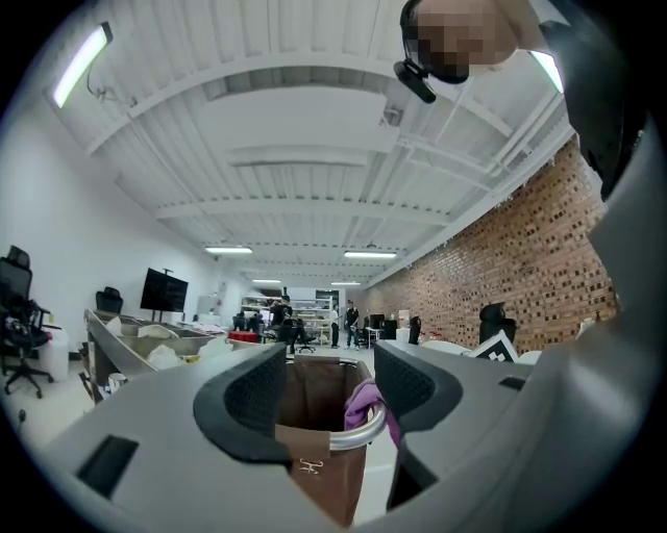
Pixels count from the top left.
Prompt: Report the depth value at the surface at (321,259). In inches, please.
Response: ~198.9 inches

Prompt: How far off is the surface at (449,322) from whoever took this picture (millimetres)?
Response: ~2720 millimetres

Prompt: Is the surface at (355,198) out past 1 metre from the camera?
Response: yes

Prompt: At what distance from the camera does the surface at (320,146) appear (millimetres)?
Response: ~1305 millimetres

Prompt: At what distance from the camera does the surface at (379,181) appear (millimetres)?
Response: ~2103 millimetres

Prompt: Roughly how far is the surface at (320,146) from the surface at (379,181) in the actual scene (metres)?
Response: ~1.140 metres

